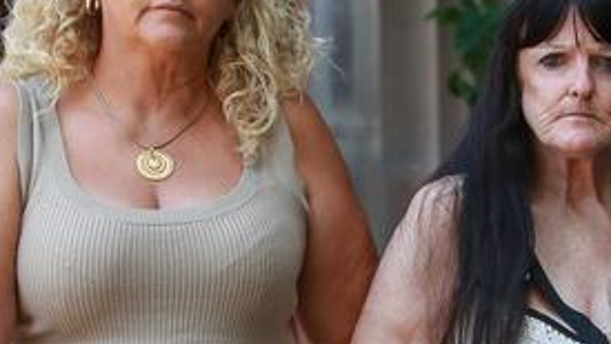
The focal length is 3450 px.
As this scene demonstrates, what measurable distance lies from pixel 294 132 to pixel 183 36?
264 millimetres

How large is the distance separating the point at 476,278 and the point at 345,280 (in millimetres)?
267

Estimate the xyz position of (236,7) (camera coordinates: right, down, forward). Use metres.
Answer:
(-0.11, -0.26, 5.46)

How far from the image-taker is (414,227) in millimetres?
5364

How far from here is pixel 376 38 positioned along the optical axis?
97.6 feet

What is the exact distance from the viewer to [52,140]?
528 cm

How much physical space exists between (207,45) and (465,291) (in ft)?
1.83

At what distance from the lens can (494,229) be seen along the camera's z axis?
5.31 m

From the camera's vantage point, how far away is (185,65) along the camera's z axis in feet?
17.5

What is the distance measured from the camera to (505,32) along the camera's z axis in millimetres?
5459

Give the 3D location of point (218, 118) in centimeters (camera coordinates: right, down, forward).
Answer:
(-14, -8, 541)

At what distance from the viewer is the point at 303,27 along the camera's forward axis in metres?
5.53

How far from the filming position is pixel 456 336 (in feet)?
17.4

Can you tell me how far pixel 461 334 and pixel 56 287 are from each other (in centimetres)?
63

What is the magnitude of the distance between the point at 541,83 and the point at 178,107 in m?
0.56

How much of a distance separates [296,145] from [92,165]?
0.34 metres

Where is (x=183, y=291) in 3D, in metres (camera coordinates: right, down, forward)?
(-0.18, 0.18, 5.15)

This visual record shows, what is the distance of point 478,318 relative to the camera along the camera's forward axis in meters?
5.26
